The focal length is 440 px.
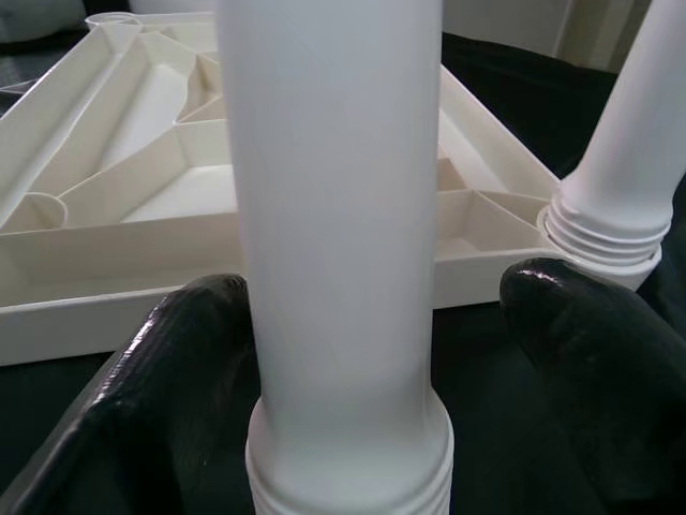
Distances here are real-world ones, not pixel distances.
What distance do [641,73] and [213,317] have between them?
15.8 centimetres

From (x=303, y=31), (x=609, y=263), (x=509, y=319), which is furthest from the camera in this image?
(x=609, y=263)

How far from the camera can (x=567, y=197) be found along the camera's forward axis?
173 mm

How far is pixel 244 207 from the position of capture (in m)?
0.076

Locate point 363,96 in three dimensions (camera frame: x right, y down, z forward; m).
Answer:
(0.003, -0.024, 0.065)

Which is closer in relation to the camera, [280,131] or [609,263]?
[280,131]

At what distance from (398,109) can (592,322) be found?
47 mm

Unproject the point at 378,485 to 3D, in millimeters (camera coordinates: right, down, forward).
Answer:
(6, 43, 80)

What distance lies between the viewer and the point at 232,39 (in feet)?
0.217

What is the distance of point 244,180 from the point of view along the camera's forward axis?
7.4 centimetres

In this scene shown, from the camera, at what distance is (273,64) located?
6.4cm

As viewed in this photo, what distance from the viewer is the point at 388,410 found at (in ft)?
0.265

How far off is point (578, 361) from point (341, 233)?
0.044m

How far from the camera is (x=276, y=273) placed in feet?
0.244

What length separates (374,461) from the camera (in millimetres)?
81

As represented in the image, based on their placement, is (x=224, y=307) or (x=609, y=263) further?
(x=609, y=263)

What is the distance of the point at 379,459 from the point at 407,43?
0.072 metres

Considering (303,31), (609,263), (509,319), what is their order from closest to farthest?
(303,31) < (509,319) < (609,263)

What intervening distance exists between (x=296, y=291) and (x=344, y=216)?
1.6 cm

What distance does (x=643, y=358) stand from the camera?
63mm

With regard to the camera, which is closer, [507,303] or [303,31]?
[303,31]

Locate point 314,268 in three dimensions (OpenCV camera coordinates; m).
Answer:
(-0.005, 0.003, 0.072)
